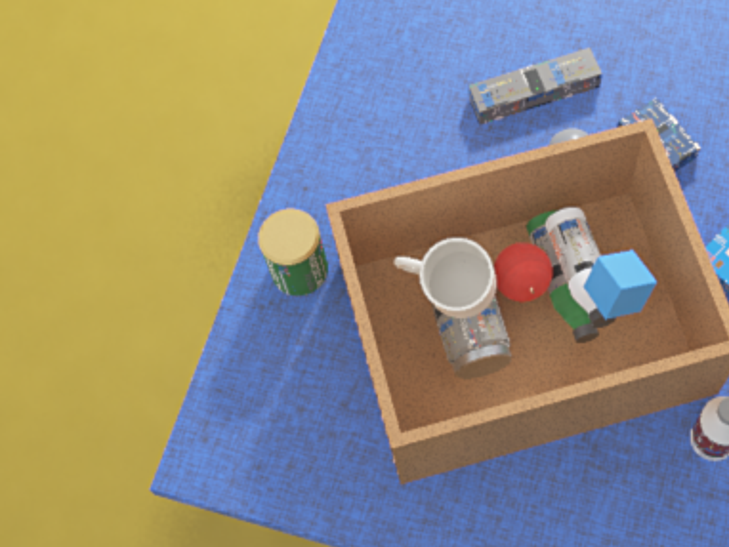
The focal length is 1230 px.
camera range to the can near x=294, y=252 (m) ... 1.48
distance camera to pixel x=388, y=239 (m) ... 1.53
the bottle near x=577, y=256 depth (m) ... 1.45
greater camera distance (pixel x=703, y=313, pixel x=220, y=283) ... pixel x=220, y=283
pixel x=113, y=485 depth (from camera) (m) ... 2.40
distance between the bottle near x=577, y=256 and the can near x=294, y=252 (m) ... 0.34
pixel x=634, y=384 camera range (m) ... 1.34
